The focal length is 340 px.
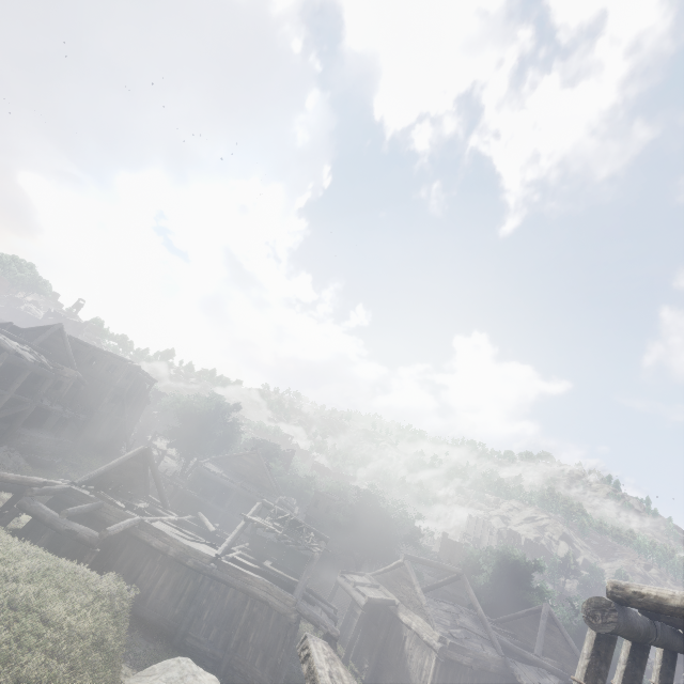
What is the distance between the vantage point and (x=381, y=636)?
22.3 meters

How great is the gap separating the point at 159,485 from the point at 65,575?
1541cm

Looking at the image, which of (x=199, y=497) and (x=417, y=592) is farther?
(x=199, y=497)

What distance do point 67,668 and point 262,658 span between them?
11035mm

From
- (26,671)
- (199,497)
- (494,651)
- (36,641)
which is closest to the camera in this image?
(26,671)

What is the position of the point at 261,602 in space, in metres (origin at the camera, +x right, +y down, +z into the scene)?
(-3.91, 12.61, 16.58)

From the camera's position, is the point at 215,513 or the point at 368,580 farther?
the point at 215,513

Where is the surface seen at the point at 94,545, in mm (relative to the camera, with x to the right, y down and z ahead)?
(-11162, 9185, 15430)

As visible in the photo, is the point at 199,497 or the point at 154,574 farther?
the point at 199,497

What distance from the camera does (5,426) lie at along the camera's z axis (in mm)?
25984

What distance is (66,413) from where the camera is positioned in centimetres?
2916

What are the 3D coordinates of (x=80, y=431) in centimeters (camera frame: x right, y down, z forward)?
(-2459, 840, 3219)

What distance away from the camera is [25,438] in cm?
2612

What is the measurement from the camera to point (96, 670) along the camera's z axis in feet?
26.8

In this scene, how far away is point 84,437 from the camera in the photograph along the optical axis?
34844mm

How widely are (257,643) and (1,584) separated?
11936 millimetres

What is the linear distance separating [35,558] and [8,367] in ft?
75.4

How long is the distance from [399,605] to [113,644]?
755 inches

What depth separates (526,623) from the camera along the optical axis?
28.6m

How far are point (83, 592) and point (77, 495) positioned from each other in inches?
430

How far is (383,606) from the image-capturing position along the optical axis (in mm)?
24047

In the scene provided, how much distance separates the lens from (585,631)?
37.3 m

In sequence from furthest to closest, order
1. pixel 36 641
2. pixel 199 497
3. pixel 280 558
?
1. pixel 199 497
2. pixel 280 558
3. pixel 36 641
